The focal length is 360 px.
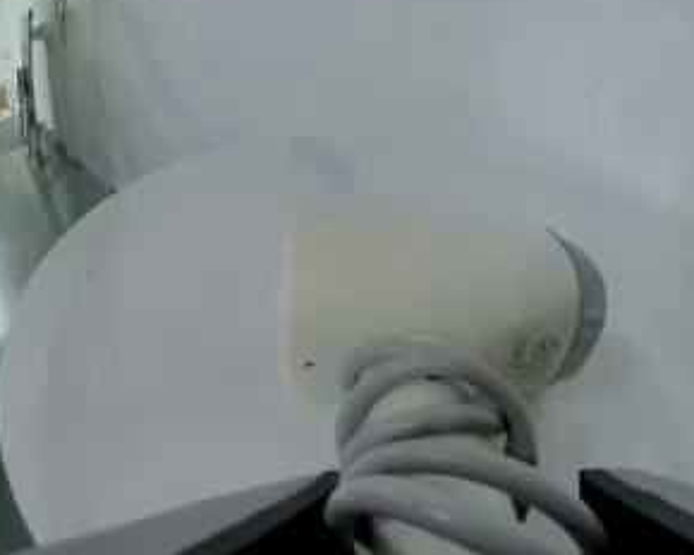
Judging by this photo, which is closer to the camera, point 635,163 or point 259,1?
point 635,163

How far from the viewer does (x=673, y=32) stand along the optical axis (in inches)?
12.32

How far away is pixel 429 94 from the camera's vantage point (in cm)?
62.7

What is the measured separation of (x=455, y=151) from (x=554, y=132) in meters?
0.187

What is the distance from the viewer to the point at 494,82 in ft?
1.751

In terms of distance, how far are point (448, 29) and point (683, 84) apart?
1.304 ft

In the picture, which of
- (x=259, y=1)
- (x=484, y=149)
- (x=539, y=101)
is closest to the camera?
(x=539, y=101)

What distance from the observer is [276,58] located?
2.836ft

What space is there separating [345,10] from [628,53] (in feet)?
1.825

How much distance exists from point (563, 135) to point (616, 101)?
0.323 feet

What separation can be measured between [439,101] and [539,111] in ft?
0.627

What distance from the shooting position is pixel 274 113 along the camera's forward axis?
0.940m

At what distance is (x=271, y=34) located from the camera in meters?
0.846

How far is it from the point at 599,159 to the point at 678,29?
9.10 inches

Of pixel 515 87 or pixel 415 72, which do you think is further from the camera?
pixel 415 72

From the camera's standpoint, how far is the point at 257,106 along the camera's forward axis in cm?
97.4

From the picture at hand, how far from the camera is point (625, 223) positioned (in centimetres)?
40.3

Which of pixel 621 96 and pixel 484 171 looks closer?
pixel 621 96

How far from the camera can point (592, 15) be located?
1.266ft

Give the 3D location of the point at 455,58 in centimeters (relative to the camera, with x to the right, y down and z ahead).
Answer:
(16.8, -39.1, 56.6)

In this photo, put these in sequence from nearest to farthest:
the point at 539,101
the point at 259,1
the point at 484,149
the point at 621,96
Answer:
the point at 621,96
the point at 539,101
the point at 484,149
the point at 259,1

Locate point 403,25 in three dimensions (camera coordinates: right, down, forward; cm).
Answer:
(7.8, -47.8, 61.0)

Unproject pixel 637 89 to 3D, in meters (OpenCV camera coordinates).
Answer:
(0.397, -0.292, 0.378)
